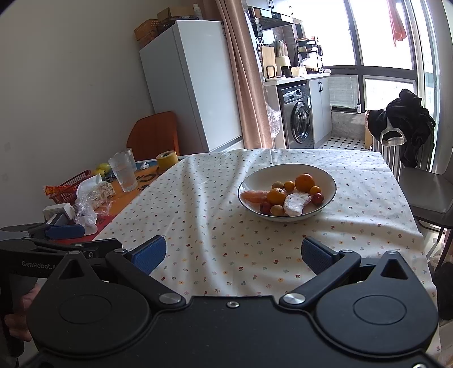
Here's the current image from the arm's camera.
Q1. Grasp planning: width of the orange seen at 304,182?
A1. Approximately 3.8cm.

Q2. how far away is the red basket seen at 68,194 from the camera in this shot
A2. Approximately 63.0cm.

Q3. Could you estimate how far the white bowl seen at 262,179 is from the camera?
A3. Approximately 49.3cm.

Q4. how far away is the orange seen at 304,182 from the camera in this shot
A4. Approximately 42.6cm.

